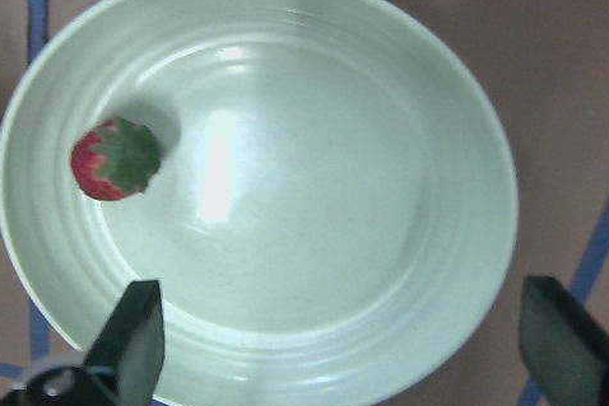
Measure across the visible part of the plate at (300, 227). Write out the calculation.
Actual size ≈ 19.4 cm
Edges: (45, 47), (468, 336)
Size in the image = √((468 - 45)² + (336 - 47)²) = 512 px
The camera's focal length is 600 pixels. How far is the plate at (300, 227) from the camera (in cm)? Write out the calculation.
Distance from the camera = focal length × actual size / size in the image = 600 × 19.4 / 512 = 22.7 cm
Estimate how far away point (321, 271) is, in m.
0.26
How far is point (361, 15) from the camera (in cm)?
19.6
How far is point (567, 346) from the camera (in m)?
0.12
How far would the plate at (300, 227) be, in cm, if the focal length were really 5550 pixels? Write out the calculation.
Distance from the camera = focal length × actual size / size in the image = 5550 × 19.4 / 512 = 210.3 cm
